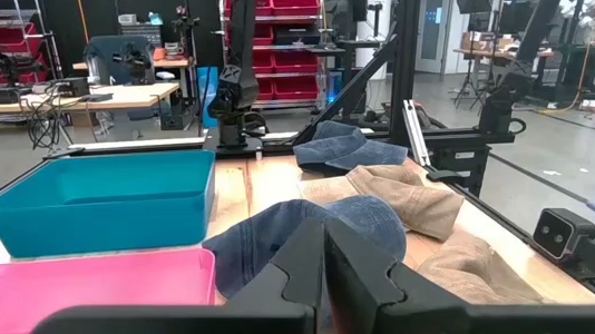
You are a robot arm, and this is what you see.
Compared with the surface at (168, 194), the surface at (319, 20) is farther from the lens by 291.2 cm.
Along the camera's viewing axis, the surface at (587, 53) is 404.6 cm out.
Measured point to point, the surface at (320, 167) and the surface at (327, 272) are 61.3 cm apart.
From the lens, the surface at (173, 66) is about 335.4 cm away.
The surface at (327, 272) appears at a camera distance of 9.0 cm.
Measured from the camera, the surface at (337, 291) is 8.4 cm away.
The camera is separated from the surface at (320, 167) by 70.1 cm.
